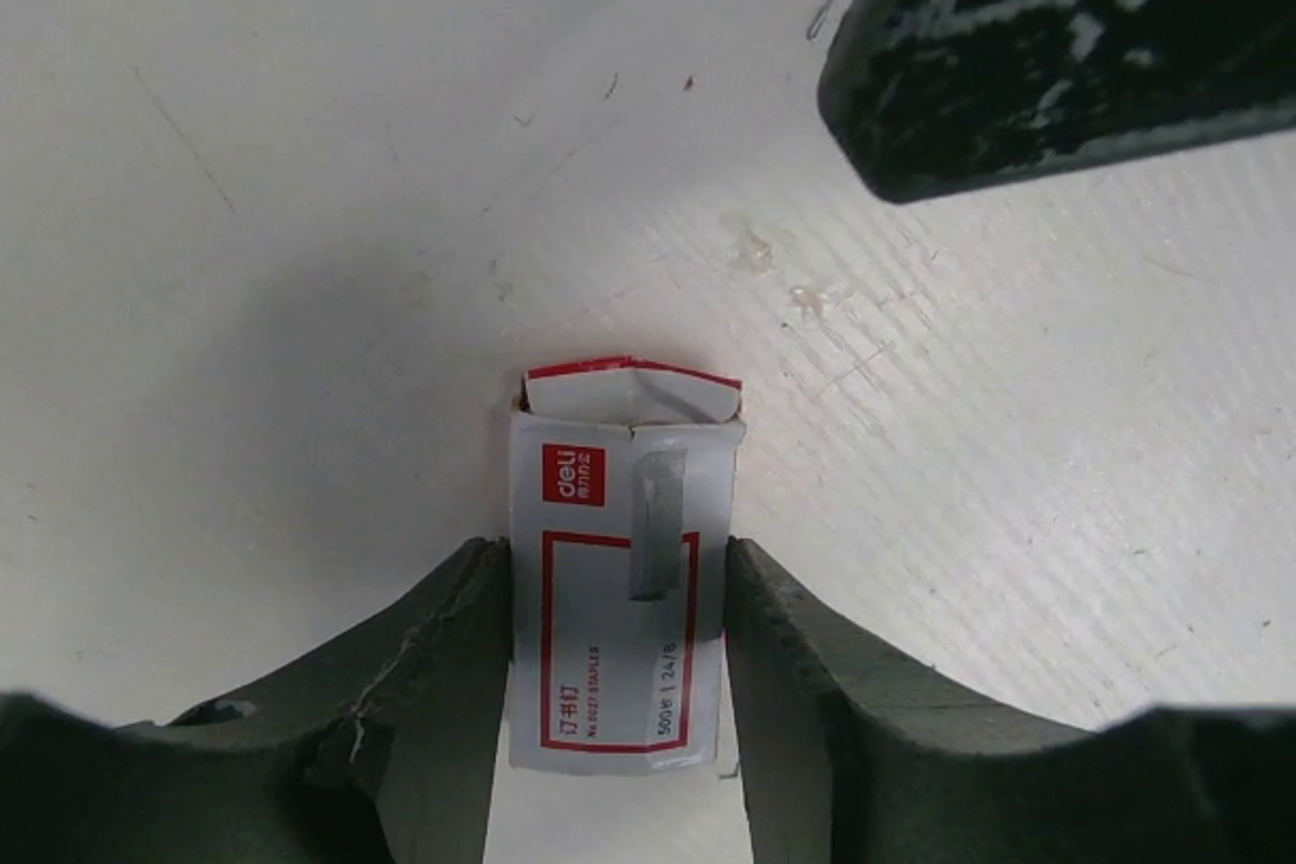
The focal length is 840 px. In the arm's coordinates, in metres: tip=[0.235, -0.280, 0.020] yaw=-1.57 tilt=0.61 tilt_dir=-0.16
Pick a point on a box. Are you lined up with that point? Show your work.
Box: pixel (622, 441)
Where the gripper would land if lowered straight down: (616, 556)
Error right in the picture ≈ 0.000 m
Error up in the picture ≈ 0.025 m
Picture right, in the arm's axes = (cos(yaw), sin(yaw)) = (cos(-1.57), sin(-1.57)) = (0.001, -1.000)
Picture up, in the arm's axes = (-sin(yaw), cos(yaw)) = (1.000, 0.001)
Move = error right × picture right + error up × picture up = 0.000 × (0.001, -1.000) + 0.025 × (1.000, 0.001) = (0.025, 0.000) m
Goal = tip + move = (0.235, -0.280) + (0.025, 0.000) = (0.260, -0.280) m
Distance to move = √(0.025² + 0.000²) = 0.025 m
Lined up (within 0.02 m)? 0.025 ≥ 0.02, so no
